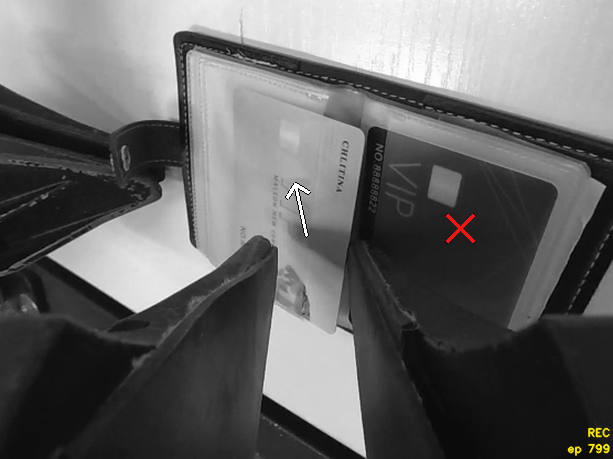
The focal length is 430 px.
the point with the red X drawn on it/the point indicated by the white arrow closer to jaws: The point indicated by the white arrow.
